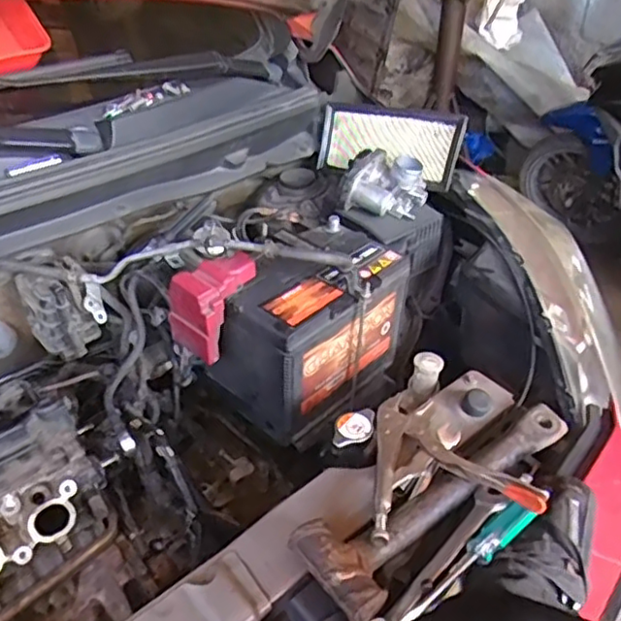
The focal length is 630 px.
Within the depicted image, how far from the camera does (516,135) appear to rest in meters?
2.620

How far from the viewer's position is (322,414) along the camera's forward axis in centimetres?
87.8

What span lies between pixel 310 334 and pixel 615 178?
68.12 inches

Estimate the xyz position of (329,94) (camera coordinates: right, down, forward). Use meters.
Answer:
(0.035, -0.394, 1.141)

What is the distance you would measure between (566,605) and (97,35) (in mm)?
2060

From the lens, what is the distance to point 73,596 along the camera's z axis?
82.9 centimetres

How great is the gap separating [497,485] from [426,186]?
1.787ft

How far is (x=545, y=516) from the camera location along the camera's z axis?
584mm

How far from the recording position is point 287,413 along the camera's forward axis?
81.6 cm

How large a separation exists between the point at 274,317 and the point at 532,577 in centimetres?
38.9

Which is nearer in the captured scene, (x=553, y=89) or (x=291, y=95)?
(x=291, y=95)

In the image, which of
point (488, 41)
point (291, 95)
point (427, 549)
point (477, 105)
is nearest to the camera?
point (427, 549)

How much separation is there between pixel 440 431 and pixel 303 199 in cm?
54.1

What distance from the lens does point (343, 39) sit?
8.081ft

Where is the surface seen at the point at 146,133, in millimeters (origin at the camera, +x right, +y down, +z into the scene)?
(-226, -244, 861)

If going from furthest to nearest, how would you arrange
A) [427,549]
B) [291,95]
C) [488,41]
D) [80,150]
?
[488,41] > [291,95] > [80,150] > [427,549]

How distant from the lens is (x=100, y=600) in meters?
0.828

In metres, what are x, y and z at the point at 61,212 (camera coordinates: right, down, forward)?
(-0.308, -0.121, 0.773)

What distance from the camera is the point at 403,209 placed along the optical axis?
96.5cm

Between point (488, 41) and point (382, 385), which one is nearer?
point (382, 385)

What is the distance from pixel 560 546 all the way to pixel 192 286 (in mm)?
475

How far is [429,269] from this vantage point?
1050 mm

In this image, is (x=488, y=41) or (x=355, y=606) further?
(x=488, y=41)
